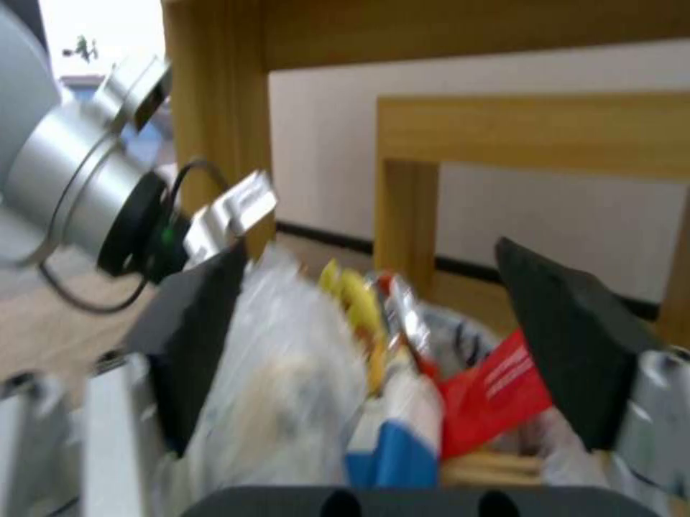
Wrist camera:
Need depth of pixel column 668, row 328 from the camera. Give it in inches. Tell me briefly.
Pixel column 668, row 328 has a depth from the camera of 29.5 inches.

